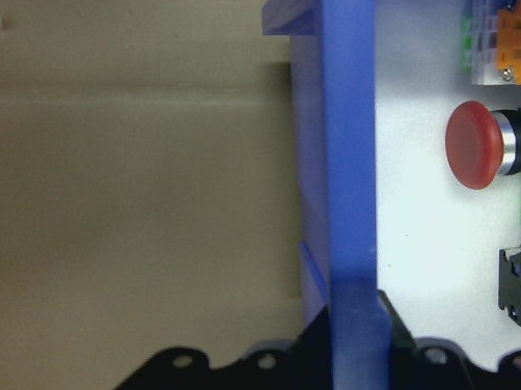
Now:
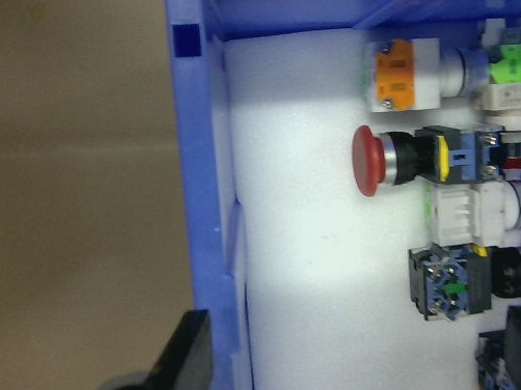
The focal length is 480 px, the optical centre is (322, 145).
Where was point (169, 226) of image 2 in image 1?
[214, 190]
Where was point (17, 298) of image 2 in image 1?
[48, 258]
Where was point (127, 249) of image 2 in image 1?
[168, 212]
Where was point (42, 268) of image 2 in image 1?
[76, 227]
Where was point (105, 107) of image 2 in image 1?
[154, 57]
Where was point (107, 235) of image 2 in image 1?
[148, 196]
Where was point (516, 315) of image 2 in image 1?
on the gripper
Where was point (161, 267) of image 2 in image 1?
[203, 233]
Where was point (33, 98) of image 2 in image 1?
[79, 43]
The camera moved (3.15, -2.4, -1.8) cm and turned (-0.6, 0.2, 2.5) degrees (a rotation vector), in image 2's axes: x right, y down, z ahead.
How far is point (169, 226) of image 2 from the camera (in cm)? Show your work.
Match in image 1: (214, 190)
Lens distortion: small
Without the rotation = (214, 190) rotated by (0.6, -0.2, -2.5) degrees = (214, 190)
Shift in x = 214 - 169 = 45 px
Pixels from centre = 214 - 322 = -108 px
Depth = (focal length * move right - pixels from centre * move ahead) / shift = (480 * 3.15 - (-108) * (-1.8)) / 45 = (1512 - 194.4) / 45 = 1317.6 / 45 = 29.3 cm
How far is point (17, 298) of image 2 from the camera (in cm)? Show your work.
Match in image 1: (48, 258)
Lens distortion: small
Without the rotation = (48, 258) rotated by (0.6, -0.2, -2.5) degrees = (52, 265)
Shift in x = 52 - 17 = 35 px
Pixels from centre = 52 - 322 = -270 px
Depth = (focal length * move right - pixels from centre * move ahead) / shift = (480 * 3.15 - (-270) * (-1.8)) / 35 = (1512 - 486) / 35 = 1026 / 35 = 29.3 cm
